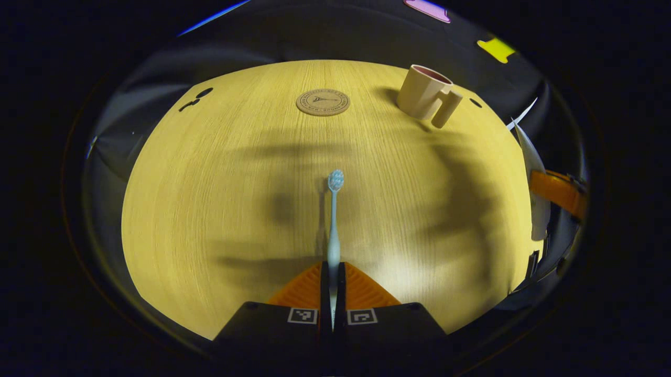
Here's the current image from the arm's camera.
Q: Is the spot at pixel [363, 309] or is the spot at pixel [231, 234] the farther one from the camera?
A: That would be the spot at pixel [231, 234].
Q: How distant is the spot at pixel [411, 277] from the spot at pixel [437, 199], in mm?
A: Looks like 118 millimetres.
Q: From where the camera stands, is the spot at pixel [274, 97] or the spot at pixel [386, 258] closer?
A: The spot at pixel [386, 258] is nearer the lens.
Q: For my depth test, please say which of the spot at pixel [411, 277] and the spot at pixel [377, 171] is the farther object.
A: I'd go with the spot at pixel [377, 171].
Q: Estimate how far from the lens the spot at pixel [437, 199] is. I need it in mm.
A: Its depth is about 195 millimetres.
